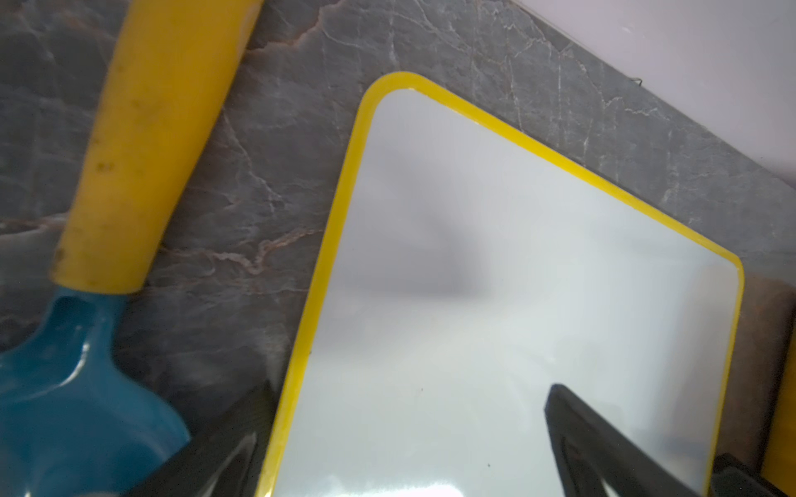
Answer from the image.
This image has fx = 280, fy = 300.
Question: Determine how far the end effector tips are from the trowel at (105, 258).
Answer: 9.2cm

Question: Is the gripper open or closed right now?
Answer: The gripper is open, with its two dark fingers apart.

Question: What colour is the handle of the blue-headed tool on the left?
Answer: Yellow

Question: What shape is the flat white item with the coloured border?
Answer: A rectangle with rounded corners

